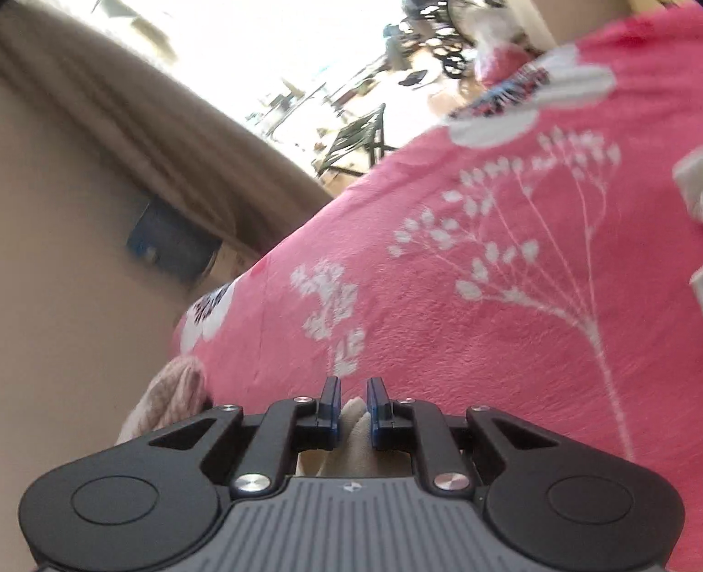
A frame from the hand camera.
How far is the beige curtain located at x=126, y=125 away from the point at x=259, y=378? 1329 millimeters
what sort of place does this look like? it looks like a cluttered room in a home.
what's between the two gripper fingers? a bit of cream-coloured fabric is between the fingers.
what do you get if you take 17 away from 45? 45 minus 17 is 28.
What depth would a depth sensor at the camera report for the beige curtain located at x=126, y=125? 1061 millimeters
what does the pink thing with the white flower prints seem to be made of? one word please fabric
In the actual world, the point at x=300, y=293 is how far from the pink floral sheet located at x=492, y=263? 220 millimeters
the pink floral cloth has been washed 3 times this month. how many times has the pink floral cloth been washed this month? 3 times
